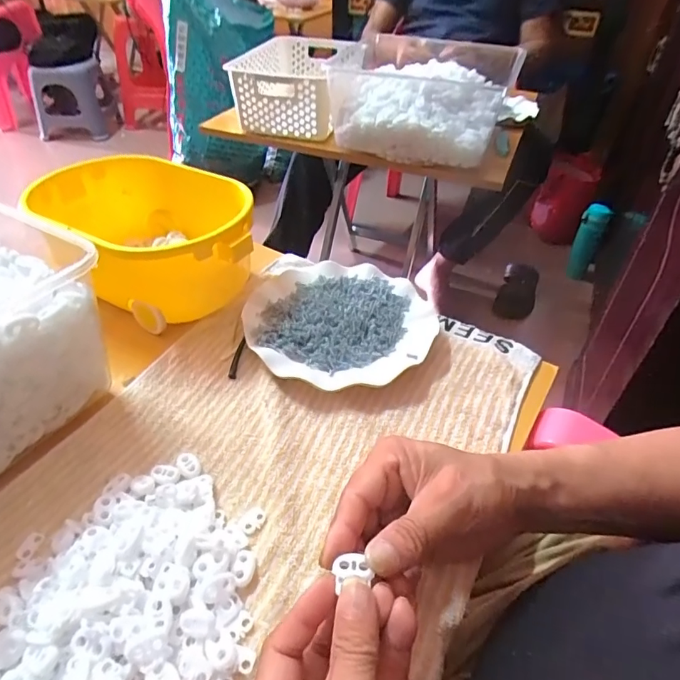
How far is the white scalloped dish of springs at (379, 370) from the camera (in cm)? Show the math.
Edges: (241, 313), (437, 334)
Real size ≈ 20.1 cm
Size in pixels = sqrt((437 - 241)^2 + (334 - 313)^2) = 197 px
Focal length ≈ 470 px
Distance = focal length * real size / size in pixels = 470 * 20.1 / 197 = 48.0 cm
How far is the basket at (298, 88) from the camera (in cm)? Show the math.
Edges: (223, 67), (359, 67)
Real size ≈ 27.9 cm
Size in pixels = 359 - 223 = 136 px
Distance = focal length * real size / size in pixels = 470 * 27.9 / 136 = 96.4 cm
